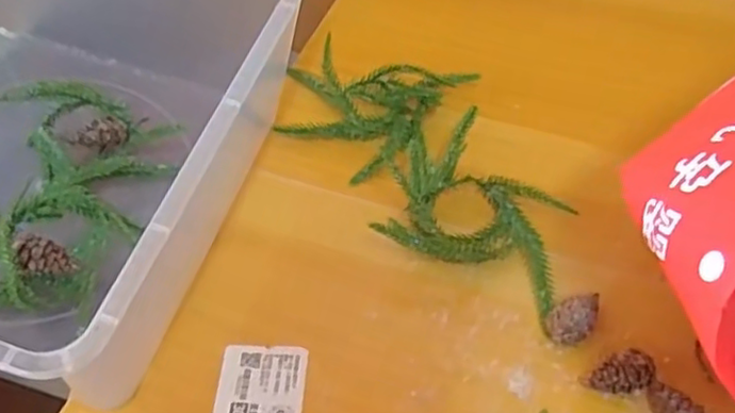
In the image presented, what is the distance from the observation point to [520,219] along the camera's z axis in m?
0.428

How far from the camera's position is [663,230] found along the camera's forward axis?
0.952ft

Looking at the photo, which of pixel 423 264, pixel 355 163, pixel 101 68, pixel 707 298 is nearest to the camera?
pixel 707 298

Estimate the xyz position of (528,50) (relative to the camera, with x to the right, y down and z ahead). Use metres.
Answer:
(0.137, -0.133, 0.585)

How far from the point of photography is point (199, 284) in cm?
42.7

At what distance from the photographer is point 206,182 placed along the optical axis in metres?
0.451

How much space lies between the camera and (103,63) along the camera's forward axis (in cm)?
53.5

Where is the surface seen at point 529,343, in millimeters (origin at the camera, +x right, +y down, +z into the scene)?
(92, 78, 390)

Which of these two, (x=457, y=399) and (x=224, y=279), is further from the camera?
(x=224, y=279)

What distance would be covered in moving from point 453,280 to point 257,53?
0.580 feet

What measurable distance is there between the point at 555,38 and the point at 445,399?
0.345m

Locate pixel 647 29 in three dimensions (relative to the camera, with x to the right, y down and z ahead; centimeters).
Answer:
(22.8, -14.5, 56.1)

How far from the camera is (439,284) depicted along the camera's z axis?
1.369 feet

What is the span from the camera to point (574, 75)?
569mm

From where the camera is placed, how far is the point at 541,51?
0.583 meters

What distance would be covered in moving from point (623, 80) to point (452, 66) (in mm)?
139

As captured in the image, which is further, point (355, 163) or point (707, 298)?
point (355, 163)

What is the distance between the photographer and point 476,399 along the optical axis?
371 millimetres

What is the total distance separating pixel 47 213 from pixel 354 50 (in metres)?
0.278

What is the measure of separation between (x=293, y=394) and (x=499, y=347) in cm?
11.8

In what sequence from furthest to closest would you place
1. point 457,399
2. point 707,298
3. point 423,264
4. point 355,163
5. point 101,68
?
point 101,68
point 355,163
point 423,264
point 457,399
point 707,298

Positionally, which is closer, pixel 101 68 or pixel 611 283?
pixel 611 283

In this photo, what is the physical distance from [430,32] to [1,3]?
34.3 centimetres
